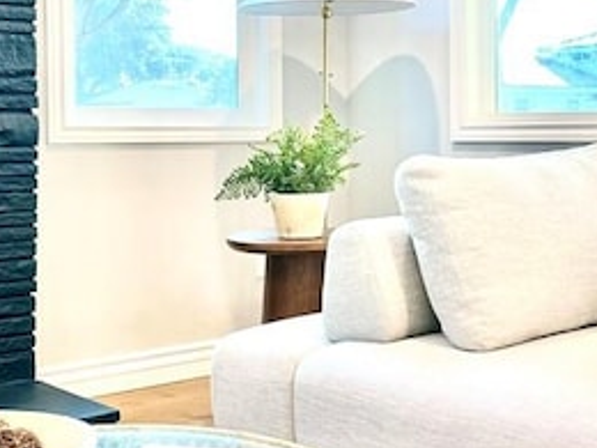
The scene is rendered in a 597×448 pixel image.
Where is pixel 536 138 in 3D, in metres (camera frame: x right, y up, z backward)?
(0.78, 0.28, -3.39)

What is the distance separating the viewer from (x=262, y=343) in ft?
7.74

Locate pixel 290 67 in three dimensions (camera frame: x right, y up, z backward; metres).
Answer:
(-0.03, 0.59, -3.94)

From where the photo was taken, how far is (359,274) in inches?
87.9

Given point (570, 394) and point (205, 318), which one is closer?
point (570, 394)

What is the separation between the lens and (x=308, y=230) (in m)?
3.11

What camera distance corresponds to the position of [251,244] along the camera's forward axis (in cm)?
299

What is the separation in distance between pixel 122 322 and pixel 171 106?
2.52 feet

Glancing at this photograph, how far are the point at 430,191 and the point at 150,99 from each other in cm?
176

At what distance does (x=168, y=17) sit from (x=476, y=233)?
1955mm

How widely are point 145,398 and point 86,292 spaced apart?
40cm

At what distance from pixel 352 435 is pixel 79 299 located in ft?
5.37

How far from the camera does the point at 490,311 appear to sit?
6.75 ft

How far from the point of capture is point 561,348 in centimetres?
203

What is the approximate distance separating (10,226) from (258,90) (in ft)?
3.86

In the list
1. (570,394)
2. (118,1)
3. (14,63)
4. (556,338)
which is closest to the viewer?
(570,394)

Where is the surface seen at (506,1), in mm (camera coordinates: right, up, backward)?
(726, 778, -3592)

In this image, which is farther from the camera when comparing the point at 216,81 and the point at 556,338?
the point at 216,81

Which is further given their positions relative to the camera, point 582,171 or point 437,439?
point 582,171

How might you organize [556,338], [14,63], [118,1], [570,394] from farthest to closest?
[118,1], [14,63], [556,338], [570,394]

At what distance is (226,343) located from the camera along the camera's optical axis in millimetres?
2409

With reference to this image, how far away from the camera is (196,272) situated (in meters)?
3.73

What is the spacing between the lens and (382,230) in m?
2.27
